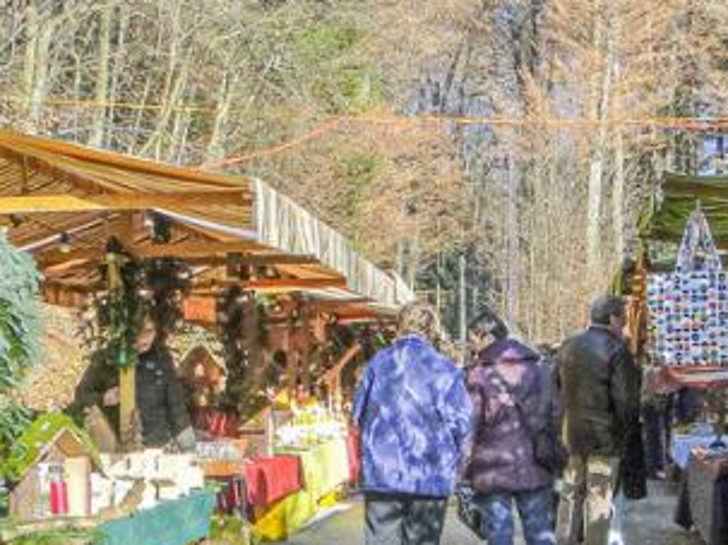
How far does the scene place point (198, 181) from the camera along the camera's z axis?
623 centimetres

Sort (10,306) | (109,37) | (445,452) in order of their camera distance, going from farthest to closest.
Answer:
(109,37), (445,452), (10,306)

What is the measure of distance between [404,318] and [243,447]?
3.44 metres

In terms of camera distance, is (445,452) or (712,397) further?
(712,397)

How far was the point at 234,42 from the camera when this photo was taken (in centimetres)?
2216

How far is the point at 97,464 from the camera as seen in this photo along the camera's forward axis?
6.90 m

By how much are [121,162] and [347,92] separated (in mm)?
21556

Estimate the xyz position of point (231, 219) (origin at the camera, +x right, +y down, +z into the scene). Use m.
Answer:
(-0.70, -0.28, 7.29)

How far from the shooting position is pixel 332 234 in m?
8.95

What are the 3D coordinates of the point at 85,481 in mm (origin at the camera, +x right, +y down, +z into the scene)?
(-1316, 990, 6588)

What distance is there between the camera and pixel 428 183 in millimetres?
33455

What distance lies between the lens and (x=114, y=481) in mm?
7064

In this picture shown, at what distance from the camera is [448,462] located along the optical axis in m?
7.30

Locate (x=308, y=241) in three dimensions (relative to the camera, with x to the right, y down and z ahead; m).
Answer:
(-0.30, -0.18, 7.61)

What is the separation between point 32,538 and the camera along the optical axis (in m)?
5.75

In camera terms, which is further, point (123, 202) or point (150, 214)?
point (150, 214)

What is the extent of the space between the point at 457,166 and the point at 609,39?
20.6ft

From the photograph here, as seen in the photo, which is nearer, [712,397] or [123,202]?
[123,202]

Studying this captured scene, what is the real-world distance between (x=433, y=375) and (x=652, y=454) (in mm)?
9941

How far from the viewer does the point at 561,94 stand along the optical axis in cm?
3330

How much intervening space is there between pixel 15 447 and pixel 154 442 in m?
3.06

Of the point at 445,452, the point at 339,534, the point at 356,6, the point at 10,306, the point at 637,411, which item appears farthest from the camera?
the point at 356,6

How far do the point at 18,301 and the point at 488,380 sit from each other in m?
3.06
